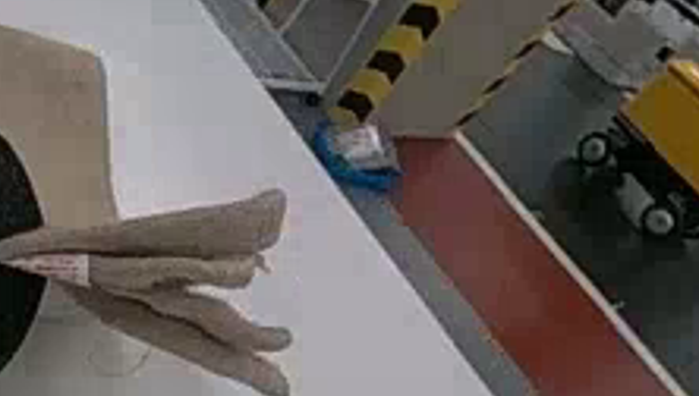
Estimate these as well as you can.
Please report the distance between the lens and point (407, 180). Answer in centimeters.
Maybe 265.8 centimeters.

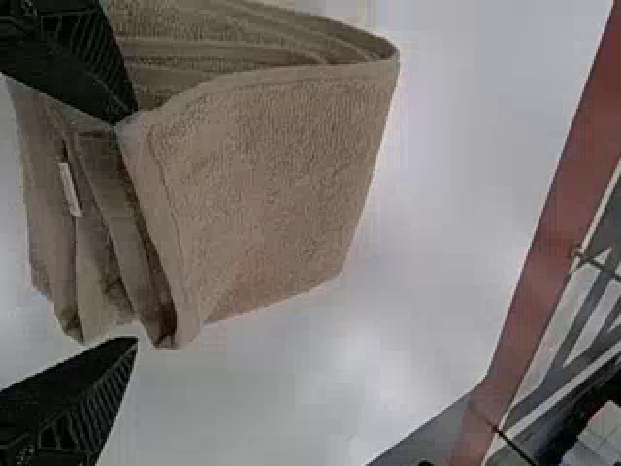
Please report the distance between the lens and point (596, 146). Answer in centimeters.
Maybe 244.3 centimeters.

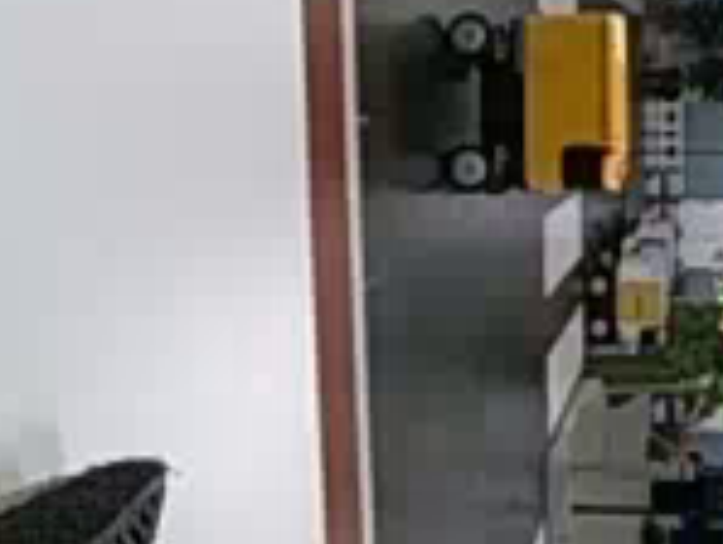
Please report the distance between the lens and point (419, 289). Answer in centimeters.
Maybe 403.6 centimeters.

